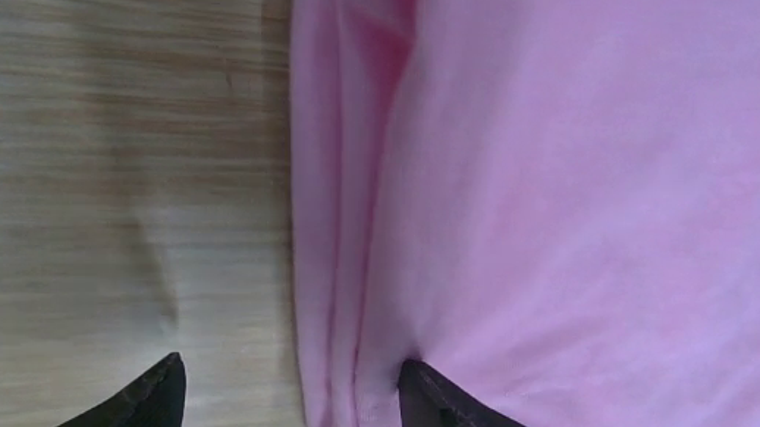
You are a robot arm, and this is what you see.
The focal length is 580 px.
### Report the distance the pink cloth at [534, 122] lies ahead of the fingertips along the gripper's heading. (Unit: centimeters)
3.4

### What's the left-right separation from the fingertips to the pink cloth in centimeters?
5.6 right

